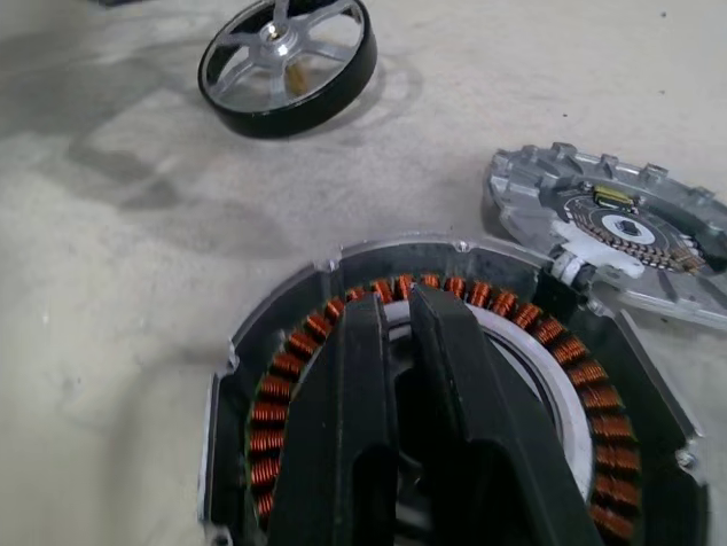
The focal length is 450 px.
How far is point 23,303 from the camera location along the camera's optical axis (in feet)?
0.508

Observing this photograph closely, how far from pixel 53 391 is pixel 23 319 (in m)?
0.035

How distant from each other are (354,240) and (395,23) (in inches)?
7.40

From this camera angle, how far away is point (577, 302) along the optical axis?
0.111 meters

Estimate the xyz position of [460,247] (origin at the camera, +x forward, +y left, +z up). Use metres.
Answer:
(0.117, -0.025, 0.007)

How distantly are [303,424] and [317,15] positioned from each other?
200 millimetres

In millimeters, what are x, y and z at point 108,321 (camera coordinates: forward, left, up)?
(148, 85, -16)

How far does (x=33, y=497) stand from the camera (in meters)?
0.113

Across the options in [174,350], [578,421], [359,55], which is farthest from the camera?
[359,55]

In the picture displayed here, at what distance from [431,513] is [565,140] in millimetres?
171

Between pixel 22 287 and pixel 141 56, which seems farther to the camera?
pixel 141 56

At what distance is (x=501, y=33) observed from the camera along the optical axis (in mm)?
266

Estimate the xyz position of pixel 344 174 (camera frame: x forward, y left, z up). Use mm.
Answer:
(189, 8, 41)

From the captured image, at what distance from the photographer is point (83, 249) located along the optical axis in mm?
170

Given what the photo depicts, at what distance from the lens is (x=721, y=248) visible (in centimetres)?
13.5

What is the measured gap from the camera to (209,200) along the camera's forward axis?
184mm

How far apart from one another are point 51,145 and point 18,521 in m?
0.178

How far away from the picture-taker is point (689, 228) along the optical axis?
145 mm

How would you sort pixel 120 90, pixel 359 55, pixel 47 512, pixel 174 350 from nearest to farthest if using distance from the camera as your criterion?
pixel 47 512
pixel 174 350
pixel 359 55
pixel 120 90

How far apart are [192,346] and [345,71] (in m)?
0.131

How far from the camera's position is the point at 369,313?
0.283 feet

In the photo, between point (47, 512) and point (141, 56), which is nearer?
point (47, 512)
